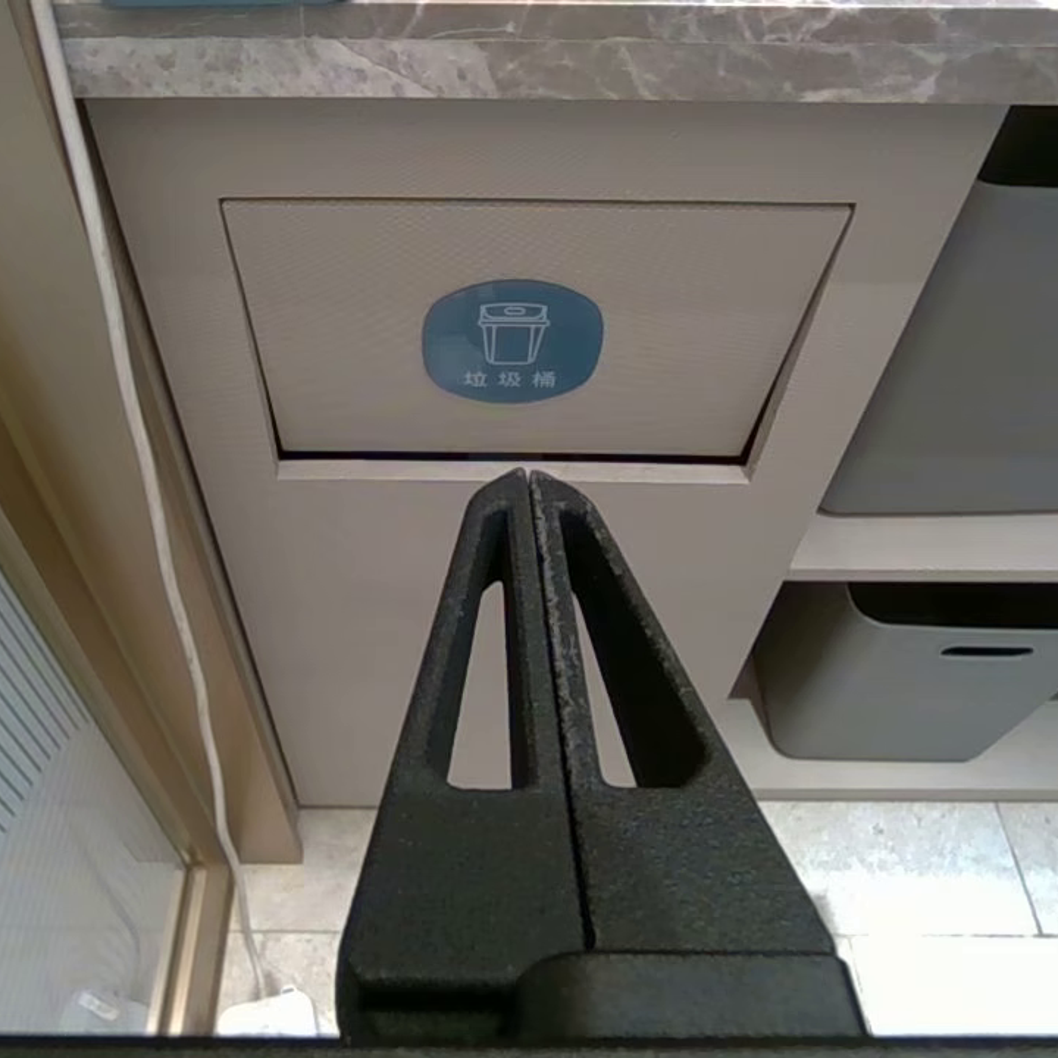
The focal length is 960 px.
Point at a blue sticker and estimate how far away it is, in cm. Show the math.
Position in the image: (513, 328)
Edges: (422, 341), (601, 341)
Size in the image = 601 - 422 = 179 px
Real size ≈ 10.0 cm
Distance = focal length · real size / size in the image = 960 · 10.0 / 179 = 53.6 cm
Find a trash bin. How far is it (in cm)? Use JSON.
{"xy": [905, 666], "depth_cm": 87.3}
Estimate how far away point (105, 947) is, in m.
0.72
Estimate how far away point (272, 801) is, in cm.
92.8
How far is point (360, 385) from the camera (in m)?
0.57
